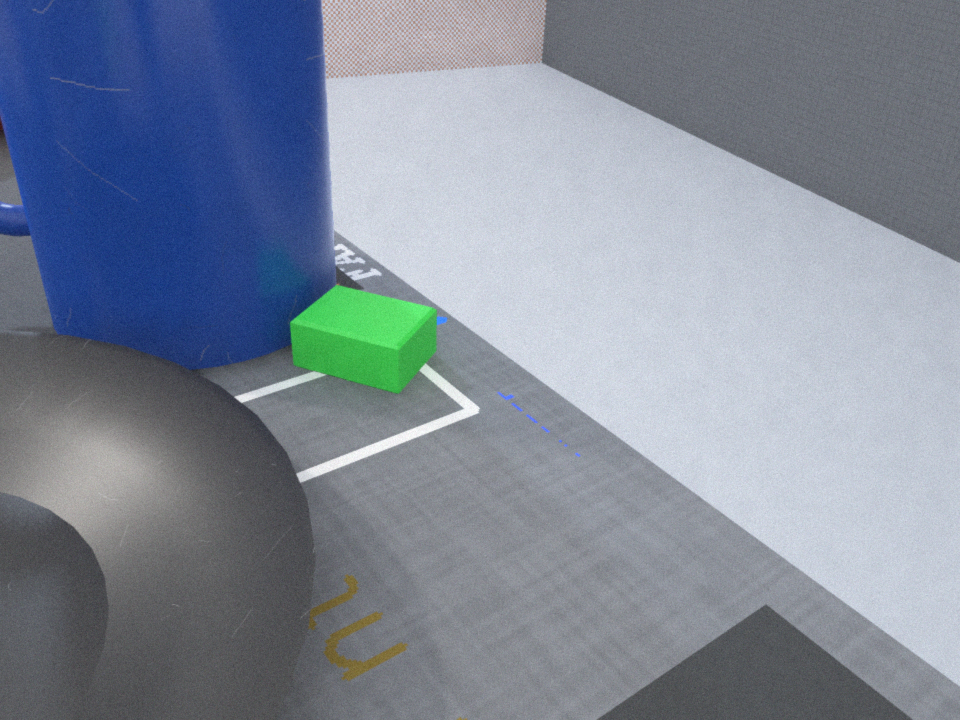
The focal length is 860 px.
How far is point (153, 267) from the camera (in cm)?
23.1
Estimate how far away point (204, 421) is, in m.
0.20
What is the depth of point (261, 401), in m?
0.24
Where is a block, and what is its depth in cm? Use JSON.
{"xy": [364, 338], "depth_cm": 24.1}
